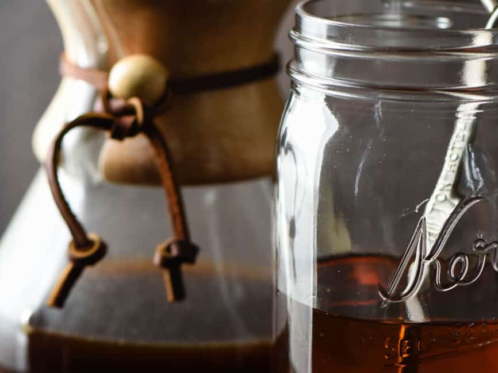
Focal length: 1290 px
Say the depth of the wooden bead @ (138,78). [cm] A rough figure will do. The camera is 44 cm from the wooden bead @ (138,78).
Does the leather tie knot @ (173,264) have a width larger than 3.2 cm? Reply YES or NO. NO
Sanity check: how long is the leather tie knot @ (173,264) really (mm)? It measures roughly 21 mm.
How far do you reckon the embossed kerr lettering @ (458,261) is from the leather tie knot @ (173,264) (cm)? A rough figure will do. It comes to 11 cm.
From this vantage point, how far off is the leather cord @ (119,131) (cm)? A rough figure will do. 44 cm from the camera.
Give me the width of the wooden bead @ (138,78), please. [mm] roughly 20 mm
